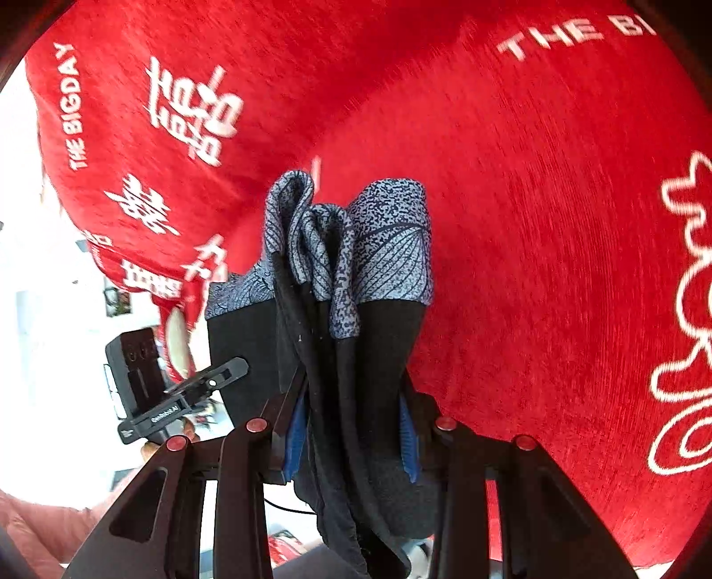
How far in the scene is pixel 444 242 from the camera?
17.8 cm

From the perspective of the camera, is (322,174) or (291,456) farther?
(322,174)

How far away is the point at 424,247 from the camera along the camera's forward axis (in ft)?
0.366

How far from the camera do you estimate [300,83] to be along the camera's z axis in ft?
0.676

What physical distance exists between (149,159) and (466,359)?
1.674 feet

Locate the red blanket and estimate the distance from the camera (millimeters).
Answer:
[534,223], 128 millimeters

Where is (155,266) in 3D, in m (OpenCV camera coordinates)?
(-0.747, -0.143, 0.851)

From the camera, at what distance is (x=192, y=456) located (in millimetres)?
66

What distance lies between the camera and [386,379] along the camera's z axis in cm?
10.0

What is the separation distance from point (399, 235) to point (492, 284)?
78mm

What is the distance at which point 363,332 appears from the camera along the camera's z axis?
0.105 m

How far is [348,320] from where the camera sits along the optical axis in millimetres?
99

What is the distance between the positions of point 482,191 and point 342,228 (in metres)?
0.109

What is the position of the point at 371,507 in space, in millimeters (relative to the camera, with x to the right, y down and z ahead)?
(9, 85, 91)

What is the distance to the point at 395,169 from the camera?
8.51 inches

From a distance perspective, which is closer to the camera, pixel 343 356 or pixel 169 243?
pixel 343 356

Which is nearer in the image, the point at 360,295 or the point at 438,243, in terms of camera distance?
the point at 360,295

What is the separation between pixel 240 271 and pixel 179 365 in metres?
1.064
